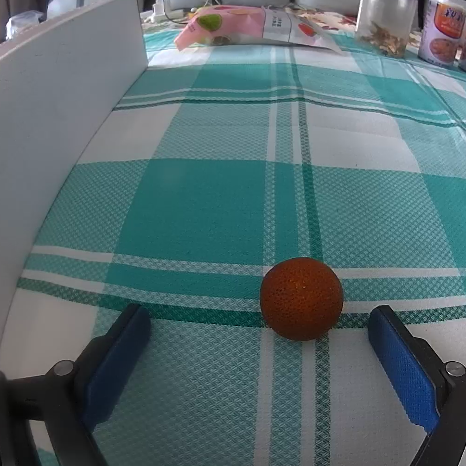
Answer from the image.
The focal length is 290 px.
<question>How far does the small orange-red round fruit located at (300, 292) lie from the point of view of this shot (millimetres)?</question>
<answer>96 mm</answer>
<question>Tell me which of the pink snack bag located at (220, 24) and the teal plaid cloth located at (447, 204) sits nearer to the lens.</question>
<answer>the teal plaid cloth</answer>
<question>open gripper how much for the small orange-red round fruit located at (300, 292) (millimetres)?</question>
<answer>30 mm</answer>
